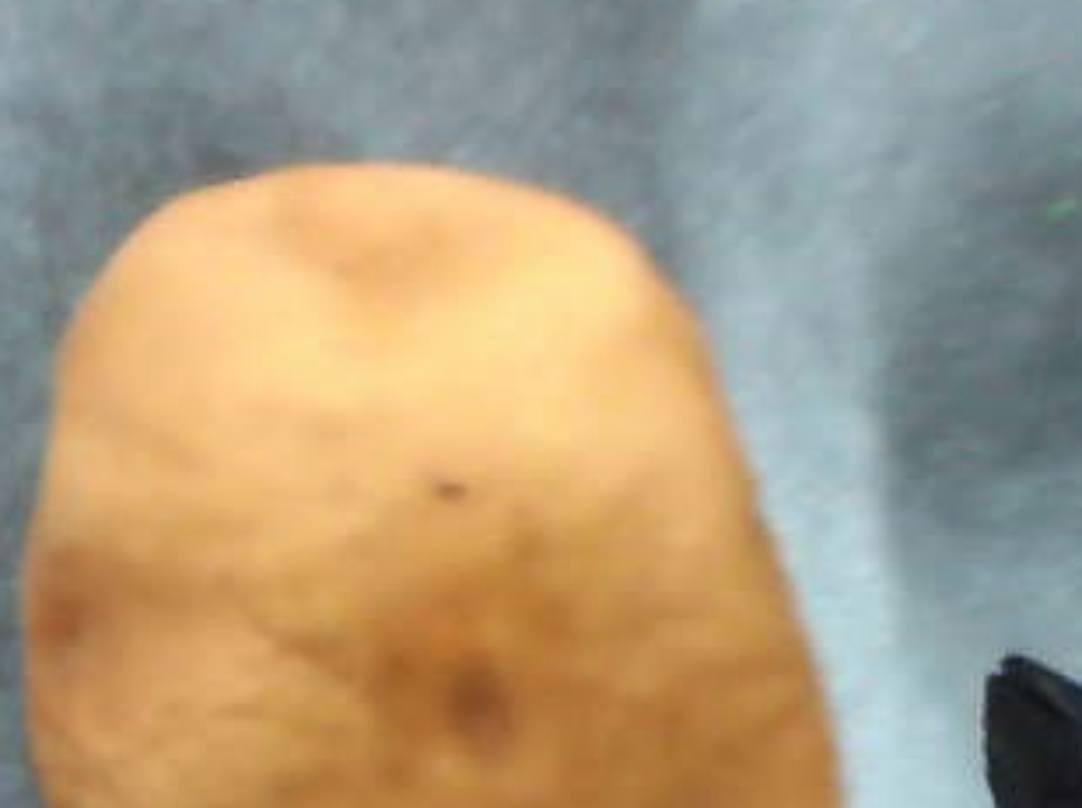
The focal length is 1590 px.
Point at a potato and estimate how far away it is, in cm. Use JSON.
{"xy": [425, 725], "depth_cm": 11.5}
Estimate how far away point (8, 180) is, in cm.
15.9
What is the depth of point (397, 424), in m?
0.118
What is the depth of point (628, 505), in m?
0.122
